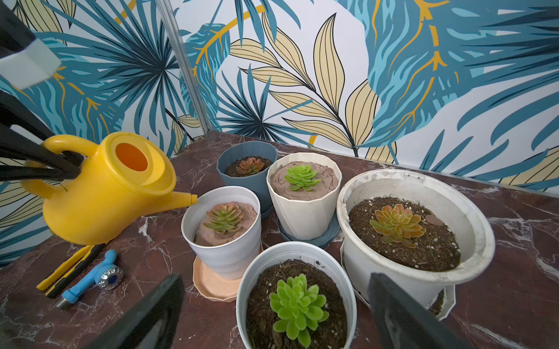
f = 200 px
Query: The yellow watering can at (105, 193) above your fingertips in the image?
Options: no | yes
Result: yes
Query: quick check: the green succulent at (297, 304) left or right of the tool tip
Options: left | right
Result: right
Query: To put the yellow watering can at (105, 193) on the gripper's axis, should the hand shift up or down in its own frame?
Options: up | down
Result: down
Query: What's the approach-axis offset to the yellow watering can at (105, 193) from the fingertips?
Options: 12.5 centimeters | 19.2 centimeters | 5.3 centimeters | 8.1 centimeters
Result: 12.5 centimeters
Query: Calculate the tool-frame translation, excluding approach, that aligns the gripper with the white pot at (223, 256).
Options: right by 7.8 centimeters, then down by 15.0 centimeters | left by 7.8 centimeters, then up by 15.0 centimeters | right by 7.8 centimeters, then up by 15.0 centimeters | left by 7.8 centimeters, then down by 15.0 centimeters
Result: left by 7.8 centimeters, then down by 15.0 centimeters
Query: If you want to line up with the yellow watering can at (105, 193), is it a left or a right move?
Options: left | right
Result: left
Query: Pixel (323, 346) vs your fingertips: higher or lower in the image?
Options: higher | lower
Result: lower
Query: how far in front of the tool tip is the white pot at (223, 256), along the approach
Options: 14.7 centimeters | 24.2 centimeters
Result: 14.7 centimeters
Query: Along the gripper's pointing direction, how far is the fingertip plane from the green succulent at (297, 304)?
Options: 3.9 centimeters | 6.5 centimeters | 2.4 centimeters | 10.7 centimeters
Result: 6.5 centimeters
